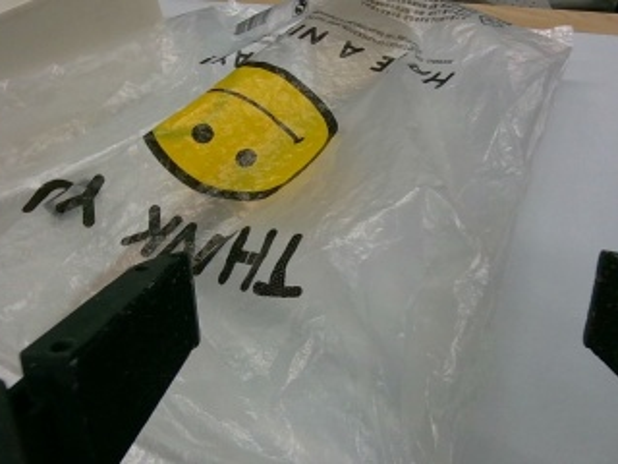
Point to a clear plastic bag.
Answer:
(259,194)

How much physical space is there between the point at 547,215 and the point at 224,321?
0.162 meters

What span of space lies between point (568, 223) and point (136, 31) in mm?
333

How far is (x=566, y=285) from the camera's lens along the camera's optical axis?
17.2 centimetres

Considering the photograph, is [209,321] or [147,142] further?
[147,142]

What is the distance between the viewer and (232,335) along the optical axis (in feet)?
0.596

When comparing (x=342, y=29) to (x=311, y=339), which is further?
(x=342, y=29)

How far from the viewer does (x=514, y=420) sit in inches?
5.57

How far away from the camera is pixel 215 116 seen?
241 mm

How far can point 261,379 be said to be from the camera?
17.0cm

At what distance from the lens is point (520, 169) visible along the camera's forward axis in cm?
19.1

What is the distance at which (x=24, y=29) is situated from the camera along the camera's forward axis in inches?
10.89

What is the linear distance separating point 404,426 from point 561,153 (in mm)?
177

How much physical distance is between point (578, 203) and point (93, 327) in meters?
0.216

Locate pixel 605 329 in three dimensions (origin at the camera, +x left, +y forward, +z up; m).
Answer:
(-0.060, 0.080, -0.020)

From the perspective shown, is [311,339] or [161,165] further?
[161,165]

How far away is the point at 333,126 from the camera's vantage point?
0.234 meters

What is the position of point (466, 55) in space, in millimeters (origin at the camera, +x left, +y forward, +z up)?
(-89, 229, 100)
